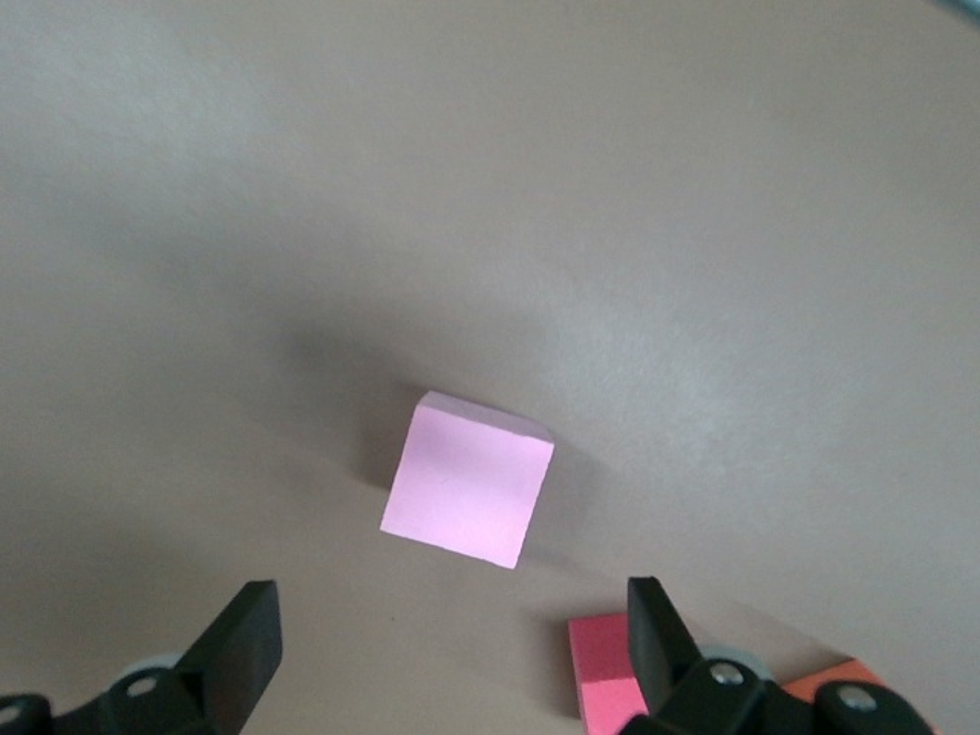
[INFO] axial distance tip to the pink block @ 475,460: 4 inches
